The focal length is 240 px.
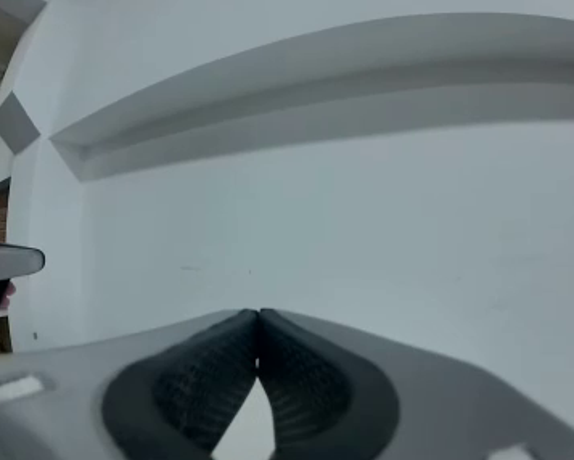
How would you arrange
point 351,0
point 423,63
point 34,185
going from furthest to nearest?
point 34,185 > point 423,63 > point 351,0

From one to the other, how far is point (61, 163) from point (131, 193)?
1.287ft

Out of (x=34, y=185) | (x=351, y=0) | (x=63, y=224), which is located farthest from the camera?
(x=63, y=224)

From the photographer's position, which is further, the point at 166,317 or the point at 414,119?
the point at 166,317

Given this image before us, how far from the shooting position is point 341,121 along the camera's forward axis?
513 mm

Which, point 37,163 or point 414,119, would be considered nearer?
point 414,119

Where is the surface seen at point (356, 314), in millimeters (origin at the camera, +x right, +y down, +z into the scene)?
(146, 179, 507)

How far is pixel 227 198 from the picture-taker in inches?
23.17

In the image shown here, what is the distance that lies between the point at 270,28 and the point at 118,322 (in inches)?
37.89

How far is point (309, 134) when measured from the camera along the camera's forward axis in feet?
1.75

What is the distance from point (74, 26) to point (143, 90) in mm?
810

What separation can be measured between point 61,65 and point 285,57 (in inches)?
39.19

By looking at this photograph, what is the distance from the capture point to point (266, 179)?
56.1 cm

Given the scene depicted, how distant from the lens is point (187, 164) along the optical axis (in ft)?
2.04

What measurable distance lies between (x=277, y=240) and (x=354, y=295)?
0.20 m

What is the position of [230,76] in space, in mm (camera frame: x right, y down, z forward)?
(-125, -351, 476)

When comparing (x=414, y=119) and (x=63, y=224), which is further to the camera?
(x=63, y=224)

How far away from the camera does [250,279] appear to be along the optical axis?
0.57 metres

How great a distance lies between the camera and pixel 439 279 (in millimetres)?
464

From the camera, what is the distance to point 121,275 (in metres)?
0.69

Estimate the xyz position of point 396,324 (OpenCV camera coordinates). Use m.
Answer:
(0.227, 0.198, 0.486)

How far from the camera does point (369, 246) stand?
501 millimetres

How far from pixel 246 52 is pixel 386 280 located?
0.55 meters
